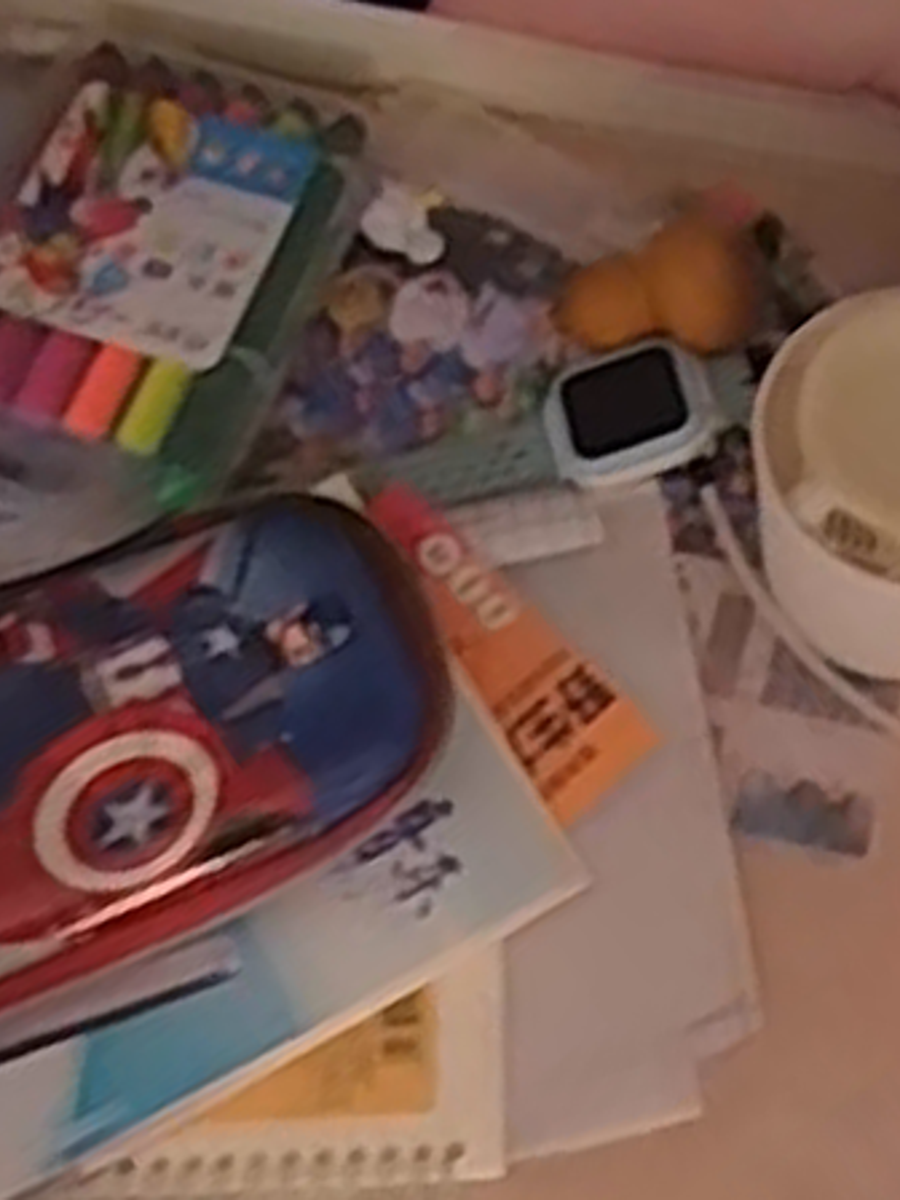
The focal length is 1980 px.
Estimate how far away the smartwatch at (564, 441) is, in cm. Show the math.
Edges: (391, 478), (747, 356)
Real size ≈ 11.1 cm
Apparent size = √((747 - 391)² + (478 - 356)²) = 376 px
Distance from the camera = focal length · real size / apparent size = 1980 · 11.1 / 376 = 58.5 cm
